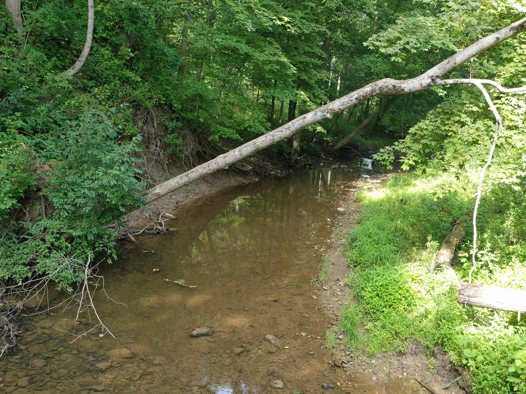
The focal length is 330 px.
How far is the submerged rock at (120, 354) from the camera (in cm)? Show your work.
Endpoints: (106, 354), (132, 352)
True size ≈ 36.8 cm
Size in pixels = √((132 − 106)² + (354 − 352)²) = 26 px
Distance from the camera = focal length × true size ÷ size in pixels = 330 × 36.8 ÷ 26 = 467.1 cm
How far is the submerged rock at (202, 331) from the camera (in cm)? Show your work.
Endpoints: (189, 335), (212, 332)
True size ≈ 34.8 cm
Size in pixels = √((212 − 189)² + (335 − 332)²) = 23 px
Distance from the camera = focal length × true size ÷ size in pixels = 330 × 34.8 ÷ 23 = 499.3 cm
